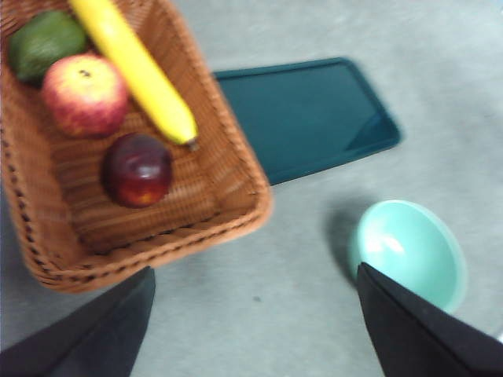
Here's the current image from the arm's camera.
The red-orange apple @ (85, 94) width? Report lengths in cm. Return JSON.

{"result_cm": 6.8}

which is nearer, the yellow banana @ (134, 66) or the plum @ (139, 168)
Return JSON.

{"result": "plum"}

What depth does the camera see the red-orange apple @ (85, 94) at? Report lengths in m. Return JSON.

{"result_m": 0.297}

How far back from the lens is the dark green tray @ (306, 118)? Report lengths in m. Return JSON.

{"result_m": 0.472}

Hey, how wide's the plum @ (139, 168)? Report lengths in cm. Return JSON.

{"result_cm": 6.0}

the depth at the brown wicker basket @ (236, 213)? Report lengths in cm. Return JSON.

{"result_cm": 32.9}

